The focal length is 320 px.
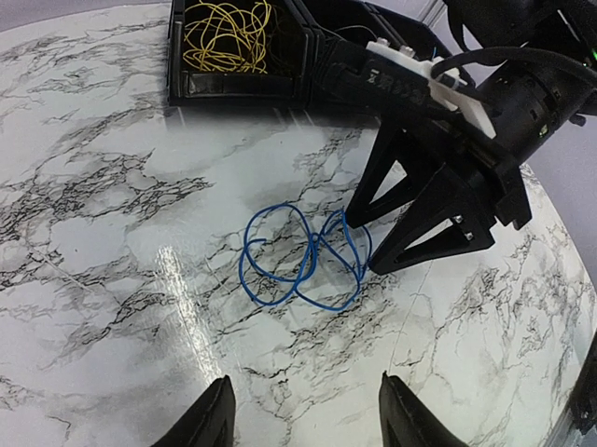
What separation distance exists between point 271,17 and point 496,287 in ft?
1.249

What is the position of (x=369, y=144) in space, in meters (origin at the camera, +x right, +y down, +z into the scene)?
(0.068, -0.088, 0.314)

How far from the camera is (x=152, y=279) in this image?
0.599ft

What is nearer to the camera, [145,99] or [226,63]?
[145,99]

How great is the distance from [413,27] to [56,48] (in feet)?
1.543

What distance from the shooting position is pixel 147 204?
0.666 ft

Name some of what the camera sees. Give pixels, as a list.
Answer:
- cable (303, 262)

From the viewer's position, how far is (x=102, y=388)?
0.141 m

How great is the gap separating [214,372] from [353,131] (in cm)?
25.9

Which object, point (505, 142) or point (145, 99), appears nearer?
point (505, 142)

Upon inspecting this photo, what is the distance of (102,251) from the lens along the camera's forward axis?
6.96 inches

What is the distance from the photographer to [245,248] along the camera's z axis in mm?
215

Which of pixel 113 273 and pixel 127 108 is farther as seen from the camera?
pixel 127 108

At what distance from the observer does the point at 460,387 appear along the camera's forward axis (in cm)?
22.3

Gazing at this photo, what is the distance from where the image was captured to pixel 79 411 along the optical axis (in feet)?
0.424

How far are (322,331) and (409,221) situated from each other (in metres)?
0.096

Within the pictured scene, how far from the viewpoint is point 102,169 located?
0.201 m

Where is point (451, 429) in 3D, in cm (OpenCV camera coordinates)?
(12.0, 16.3, 20.2)
